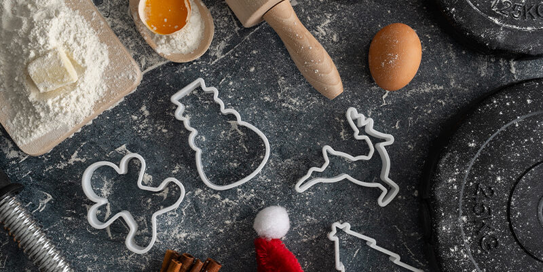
the spot at <312, 73> to the white plastic cookie cutter @ <195, 132> straight line: 110 millimeters
dist the butter cube @ <52, 71> to the white pompom @ <272, 222>: 214 millimeters
measured depth of the white pompom @ <272, 222>: 400 millimeters
